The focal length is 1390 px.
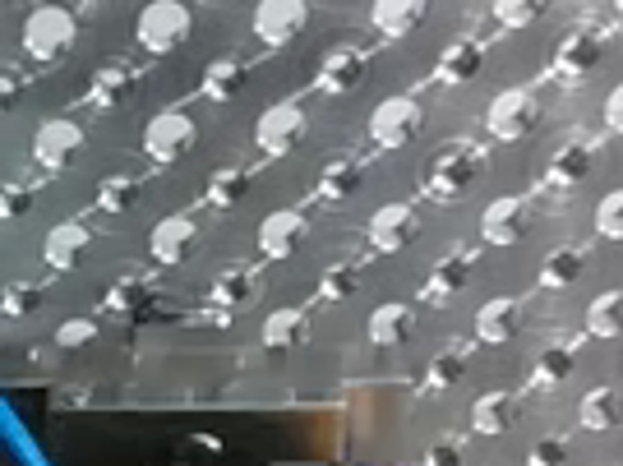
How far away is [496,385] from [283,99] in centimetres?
7.1

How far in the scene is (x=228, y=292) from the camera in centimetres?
26.1

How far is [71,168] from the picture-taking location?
0.813 ft

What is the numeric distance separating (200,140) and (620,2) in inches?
2.91

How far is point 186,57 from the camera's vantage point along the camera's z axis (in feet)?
0.798

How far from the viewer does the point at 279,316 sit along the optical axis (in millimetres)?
263

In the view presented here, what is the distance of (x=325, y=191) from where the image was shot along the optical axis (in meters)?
0.255

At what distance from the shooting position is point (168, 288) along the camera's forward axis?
259mm

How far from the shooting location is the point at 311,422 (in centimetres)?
15.1

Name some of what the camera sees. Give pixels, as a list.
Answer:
- dark metal holder (191,417)

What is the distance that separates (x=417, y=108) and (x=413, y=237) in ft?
0.080

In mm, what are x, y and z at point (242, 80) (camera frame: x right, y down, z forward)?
(-12, -27, 246)

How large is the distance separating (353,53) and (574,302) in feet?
0.210

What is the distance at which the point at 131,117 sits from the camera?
0.807 ft

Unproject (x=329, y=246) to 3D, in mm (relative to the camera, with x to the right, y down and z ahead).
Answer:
(3, 3, 259)
